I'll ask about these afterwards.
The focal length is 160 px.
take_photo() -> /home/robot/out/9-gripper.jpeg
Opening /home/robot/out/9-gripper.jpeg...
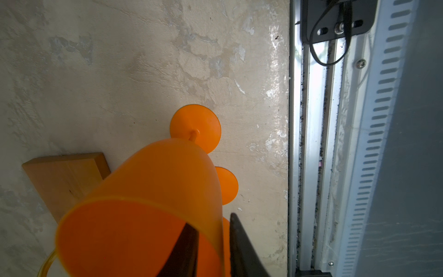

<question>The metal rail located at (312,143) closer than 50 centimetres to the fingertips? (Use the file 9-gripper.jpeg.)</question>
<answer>yes</answer>
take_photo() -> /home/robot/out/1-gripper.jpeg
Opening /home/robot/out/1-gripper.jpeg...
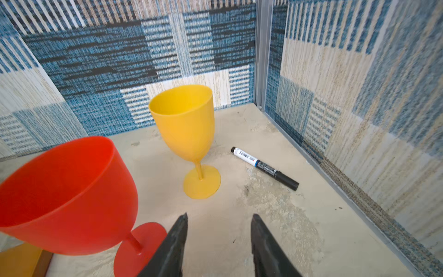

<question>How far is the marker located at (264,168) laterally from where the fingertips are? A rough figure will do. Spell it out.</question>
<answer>nine centimetres right</answer>
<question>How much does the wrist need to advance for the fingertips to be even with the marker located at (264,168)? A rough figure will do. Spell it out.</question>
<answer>eighteen centimetres</answer>
